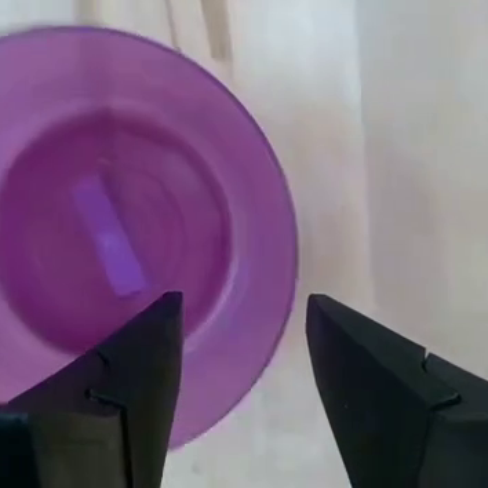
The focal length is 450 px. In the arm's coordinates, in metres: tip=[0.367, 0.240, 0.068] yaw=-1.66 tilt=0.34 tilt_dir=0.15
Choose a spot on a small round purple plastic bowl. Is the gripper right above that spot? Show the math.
Small round purple plastic bowl: at (73, 192)
Where the gripper would land: (251, 291)
Error right in the picture ≈ -0.064 m
Error up in the picture ≈ 0.036 m
Picture right, in the arm's axes = (cos(yaw), sin(yaw)) = (cos(-1.66), sin(-1.66)) = (-0.089, -0.996)
Picture up, in the arm's axes = (-sin(yaw), cos(yaw)) = (0.996, -0.089)
Move = error right · picture right + error up · picture up = -0.064 · (-0.089, -0.996) + 0.036 · (0.996, -0.089) = (0.042, 0.061) m
Goal = tip + move = (0.367, 0.240) + (0.042, 0.061) = (0.409, 0.301) m
Distance to move = √(0.042² + 0.061²) = 0.074 m
Lined up (within 0.02 m)? 0.074 ≥ 0.02, so no
